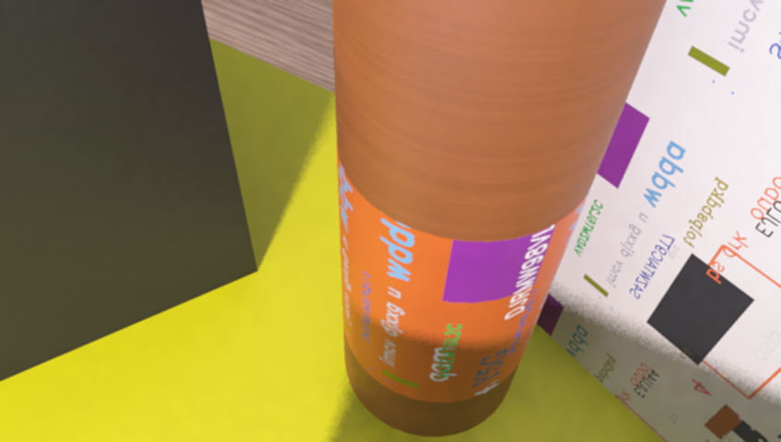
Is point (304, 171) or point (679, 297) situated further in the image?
point (304, 171)

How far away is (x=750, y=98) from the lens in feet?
0.659

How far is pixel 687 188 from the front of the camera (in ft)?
0.772

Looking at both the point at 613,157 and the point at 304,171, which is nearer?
the point at 613,157

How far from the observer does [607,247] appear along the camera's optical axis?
284 millimetres

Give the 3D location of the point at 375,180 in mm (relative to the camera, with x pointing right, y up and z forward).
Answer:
(-4, 12, 195)

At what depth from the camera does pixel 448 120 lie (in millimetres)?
163

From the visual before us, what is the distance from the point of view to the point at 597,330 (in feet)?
1.046

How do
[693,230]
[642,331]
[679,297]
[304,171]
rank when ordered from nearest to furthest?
[693,230], [679,297], [642,331], [304,171]

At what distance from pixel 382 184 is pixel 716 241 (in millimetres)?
127

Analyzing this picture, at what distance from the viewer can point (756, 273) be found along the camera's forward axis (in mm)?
230

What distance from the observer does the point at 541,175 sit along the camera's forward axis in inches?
7.04

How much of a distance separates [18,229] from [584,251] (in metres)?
0.240

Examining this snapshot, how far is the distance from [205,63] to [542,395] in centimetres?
22.4

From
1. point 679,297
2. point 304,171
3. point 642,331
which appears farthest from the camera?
point 304,171

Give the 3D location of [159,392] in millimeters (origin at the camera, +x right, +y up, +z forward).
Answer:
(-114, -85, 327)

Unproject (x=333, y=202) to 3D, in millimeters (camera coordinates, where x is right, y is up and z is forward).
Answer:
(-35, 12, 409)

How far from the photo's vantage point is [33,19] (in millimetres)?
215

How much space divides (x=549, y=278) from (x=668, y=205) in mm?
53

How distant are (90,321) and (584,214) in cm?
24.4

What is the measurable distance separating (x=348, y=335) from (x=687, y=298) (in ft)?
0.465

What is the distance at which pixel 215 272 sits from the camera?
35.5 cm
